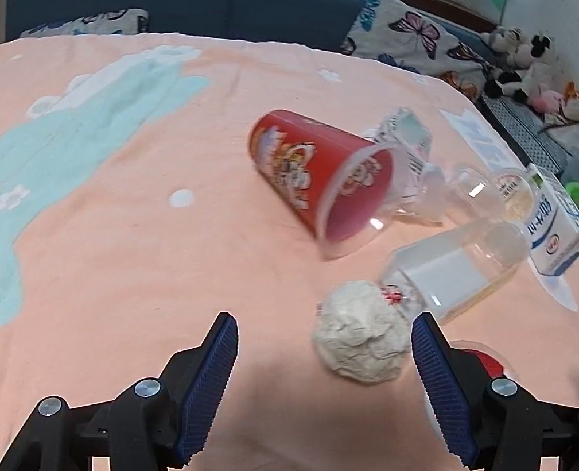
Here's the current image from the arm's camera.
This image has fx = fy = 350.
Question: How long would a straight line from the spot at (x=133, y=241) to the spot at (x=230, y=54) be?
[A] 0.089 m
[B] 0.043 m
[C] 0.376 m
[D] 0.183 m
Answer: [C] 0.376 m

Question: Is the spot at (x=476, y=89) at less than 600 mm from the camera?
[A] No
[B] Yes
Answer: [A] No

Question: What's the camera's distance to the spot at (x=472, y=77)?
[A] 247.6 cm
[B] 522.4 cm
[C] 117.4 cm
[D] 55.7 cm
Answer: [C] 117.4 cm

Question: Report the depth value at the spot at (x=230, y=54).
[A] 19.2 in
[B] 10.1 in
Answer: [A] 19.2 in

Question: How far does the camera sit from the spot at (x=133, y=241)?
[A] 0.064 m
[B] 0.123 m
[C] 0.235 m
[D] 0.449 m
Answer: [C] 0.235 m

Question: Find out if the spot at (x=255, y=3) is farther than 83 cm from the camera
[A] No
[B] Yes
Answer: [B] Yes

